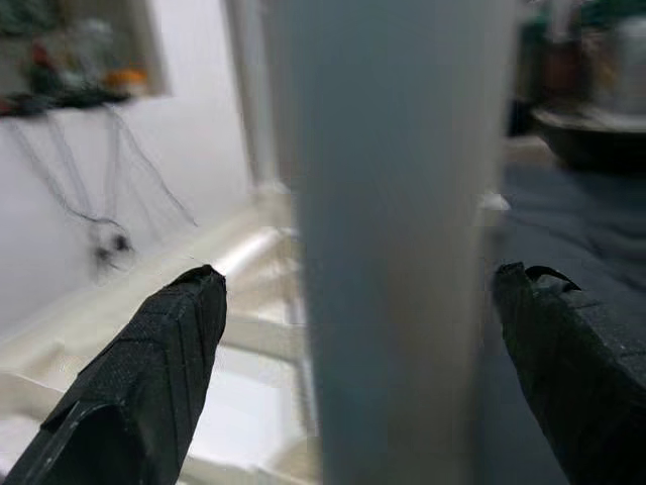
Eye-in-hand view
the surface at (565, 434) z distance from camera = 7 cm.
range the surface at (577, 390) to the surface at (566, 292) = 2 cm.
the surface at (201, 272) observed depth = 10 cm.
